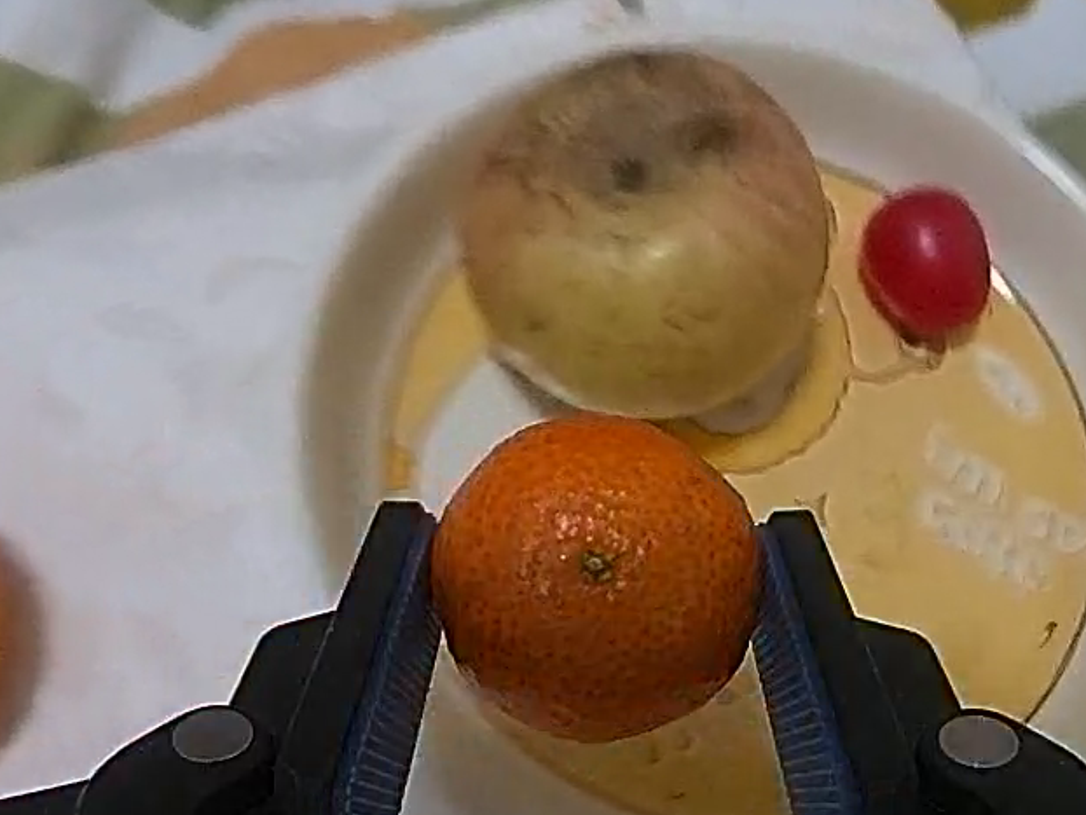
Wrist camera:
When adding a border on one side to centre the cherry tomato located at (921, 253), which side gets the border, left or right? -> right
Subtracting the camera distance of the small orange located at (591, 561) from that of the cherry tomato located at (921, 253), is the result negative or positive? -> positive
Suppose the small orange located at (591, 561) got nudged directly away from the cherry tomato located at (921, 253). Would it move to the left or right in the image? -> left
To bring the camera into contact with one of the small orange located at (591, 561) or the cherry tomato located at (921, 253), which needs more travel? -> the cherry tomato
